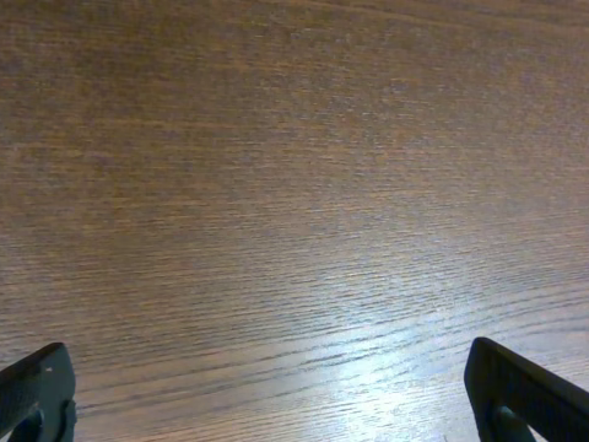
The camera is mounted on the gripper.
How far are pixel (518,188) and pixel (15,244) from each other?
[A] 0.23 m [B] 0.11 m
A
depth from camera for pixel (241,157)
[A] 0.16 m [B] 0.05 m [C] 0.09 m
A
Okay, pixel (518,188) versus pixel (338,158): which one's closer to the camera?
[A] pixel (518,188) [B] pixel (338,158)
B
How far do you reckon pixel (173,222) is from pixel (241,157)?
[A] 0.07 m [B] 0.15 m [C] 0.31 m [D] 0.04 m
D
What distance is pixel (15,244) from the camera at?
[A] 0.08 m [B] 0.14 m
B
